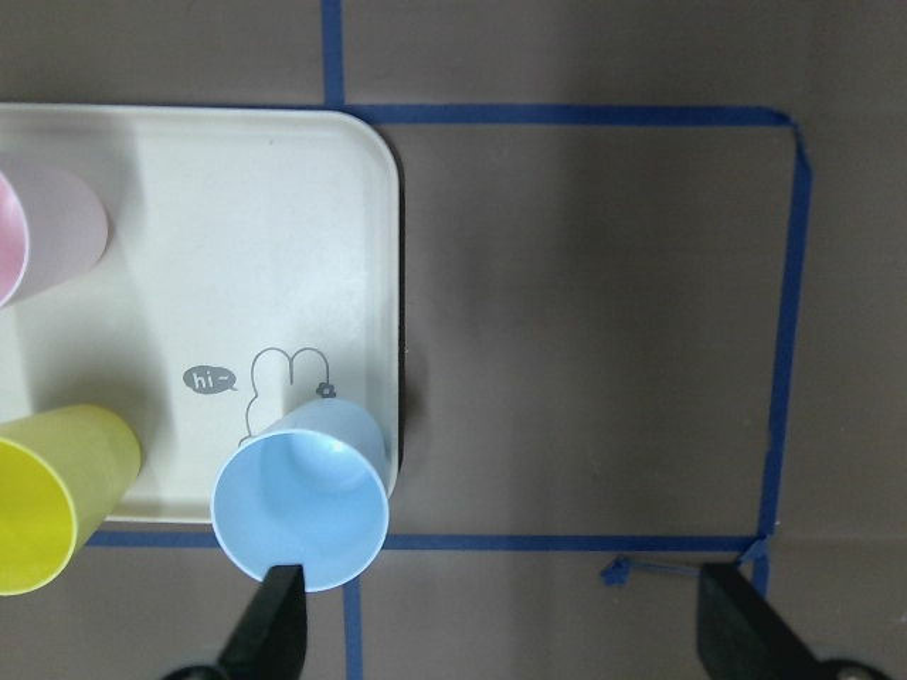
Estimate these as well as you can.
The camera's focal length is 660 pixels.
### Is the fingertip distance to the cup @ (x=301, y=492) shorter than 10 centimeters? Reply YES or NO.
NO

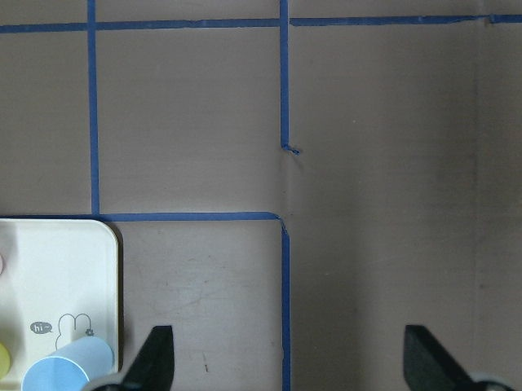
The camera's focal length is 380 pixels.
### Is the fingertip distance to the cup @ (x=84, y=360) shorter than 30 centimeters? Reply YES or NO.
NO

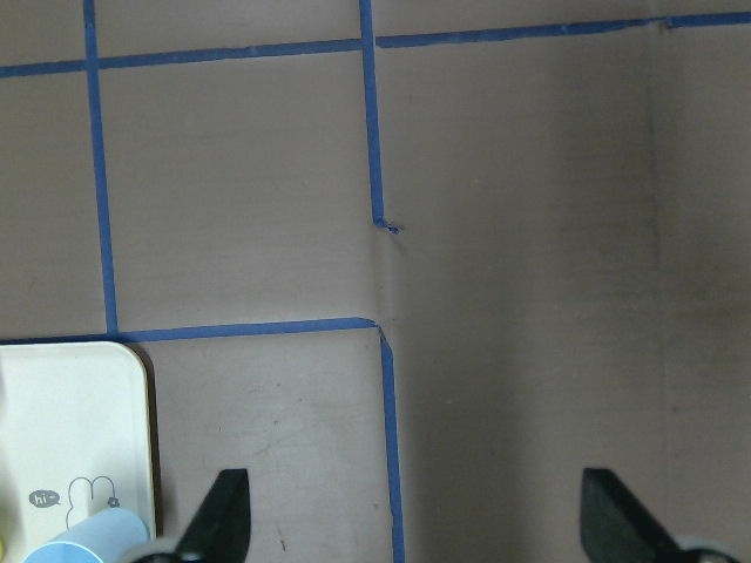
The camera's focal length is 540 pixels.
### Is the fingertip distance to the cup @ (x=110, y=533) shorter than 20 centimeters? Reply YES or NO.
NO

